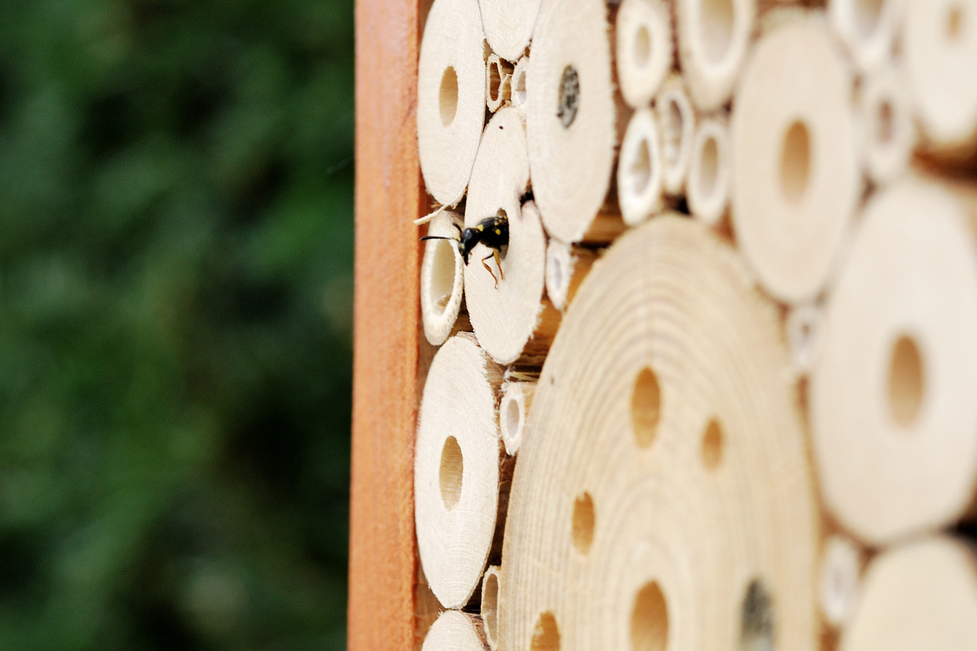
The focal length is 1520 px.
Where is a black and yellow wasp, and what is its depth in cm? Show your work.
Location: (485, 236)
Edge pixels: (421, 239), (508, 240)
Size in the image = √((508 - 421)² + (240 - 239)²) = 87 px
Real size ≈ 1.1 cm
Depth = focal length × real size / size in the image = 1520 × 1.1 / 87 = 19.2 cm
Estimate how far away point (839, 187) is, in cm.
12.2
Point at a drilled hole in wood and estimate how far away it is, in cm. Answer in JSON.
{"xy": [906, 381], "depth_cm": 11.8}
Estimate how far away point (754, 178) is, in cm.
13.3
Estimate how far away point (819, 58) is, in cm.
12.4
